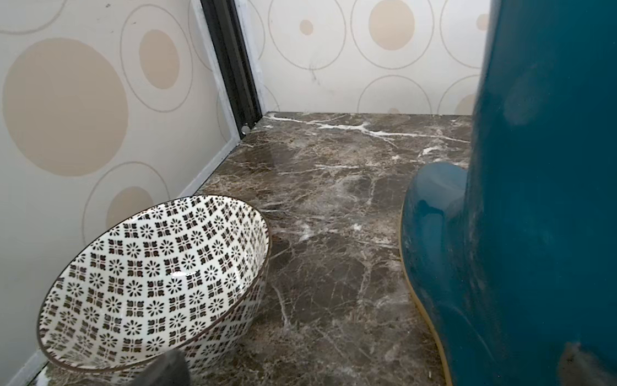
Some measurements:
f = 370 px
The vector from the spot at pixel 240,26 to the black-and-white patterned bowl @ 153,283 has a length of 0.342 metres.
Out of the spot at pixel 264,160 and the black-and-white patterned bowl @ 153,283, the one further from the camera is the spot at pixel 264,160.
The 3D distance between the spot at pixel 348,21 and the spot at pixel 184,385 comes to 0.434 metres.
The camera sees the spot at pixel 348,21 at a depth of 0.451 metres.
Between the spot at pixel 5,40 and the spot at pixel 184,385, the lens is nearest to the spot at pixel 184,385.
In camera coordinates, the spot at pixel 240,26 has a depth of 0.497 metres.
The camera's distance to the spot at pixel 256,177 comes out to 0.398 metres.
